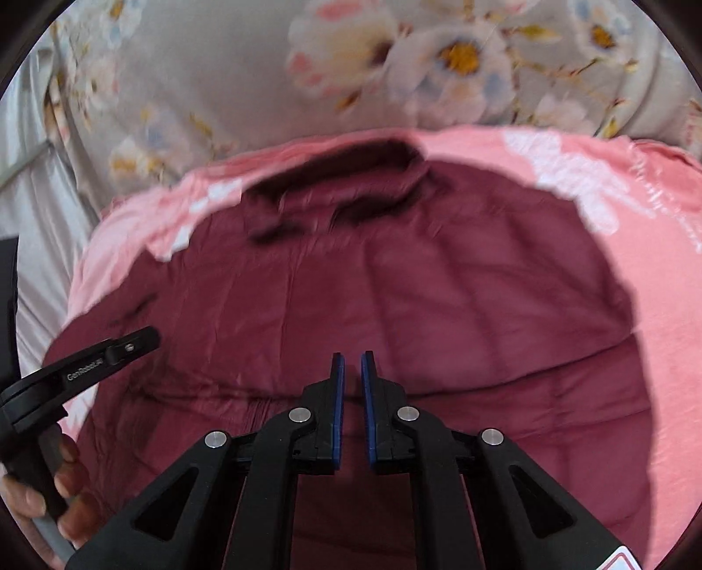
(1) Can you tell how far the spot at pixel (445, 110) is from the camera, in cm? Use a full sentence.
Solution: The spot at pixel (445, 110) has a depth from the camera of 36 centimetres.
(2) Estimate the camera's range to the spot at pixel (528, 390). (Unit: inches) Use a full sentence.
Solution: The z-distance from the camera to the spot at pixel (528, 390) is 5 inches.
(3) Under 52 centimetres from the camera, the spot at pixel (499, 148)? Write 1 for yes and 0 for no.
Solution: 1
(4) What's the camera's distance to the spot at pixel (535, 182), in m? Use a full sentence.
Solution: In this image, the depth of the spot at pixel (535, 182) is roughly 0.26 metres.
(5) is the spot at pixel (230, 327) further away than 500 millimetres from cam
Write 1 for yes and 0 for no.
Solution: 0
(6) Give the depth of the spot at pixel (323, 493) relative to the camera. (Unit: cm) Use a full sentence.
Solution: Seen from the camera, the spot at pixel (323, 493) lies at a depth of 11 centimetres.
